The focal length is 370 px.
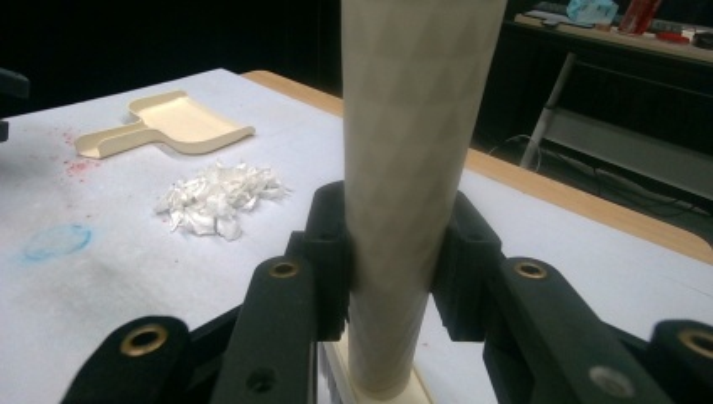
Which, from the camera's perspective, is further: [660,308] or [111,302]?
[660,308]

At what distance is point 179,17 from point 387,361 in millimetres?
1361

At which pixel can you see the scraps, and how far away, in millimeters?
(219, 201), 363 millimeters

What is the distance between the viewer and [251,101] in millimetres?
599

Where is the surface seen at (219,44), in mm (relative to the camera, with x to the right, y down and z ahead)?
(-500, -575, 1333)

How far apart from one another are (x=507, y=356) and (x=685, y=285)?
1.305 ft

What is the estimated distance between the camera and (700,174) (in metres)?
1.342

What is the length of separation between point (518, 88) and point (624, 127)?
0.445m

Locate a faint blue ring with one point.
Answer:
[54,241]

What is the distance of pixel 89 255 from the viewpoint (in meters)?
0.311

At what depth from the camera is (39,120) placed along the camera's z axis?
1.610 ft

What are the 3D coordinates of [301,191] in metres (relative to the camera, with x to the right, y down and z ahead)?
(-0.061, -0.012, 0.413)

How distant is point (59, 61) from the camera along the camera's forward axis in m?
0.925

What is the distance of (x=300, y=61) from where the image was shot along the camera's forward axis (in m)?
1.565

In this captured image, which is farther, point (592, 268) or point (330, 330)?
point (592, 268)

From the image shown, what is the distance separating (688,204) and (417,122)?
2100 mm

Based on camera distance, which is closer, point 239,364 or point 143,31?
point 239,364

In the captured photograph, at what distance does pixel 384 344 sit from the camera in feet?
0.345

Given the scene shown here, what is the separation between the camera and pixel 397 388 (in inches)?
5.56

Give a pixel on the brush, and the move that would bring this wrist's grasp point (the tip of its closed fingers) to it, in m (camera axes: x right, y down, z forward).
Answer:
(416, 169), offset (0.002, -0.013, -0.045)
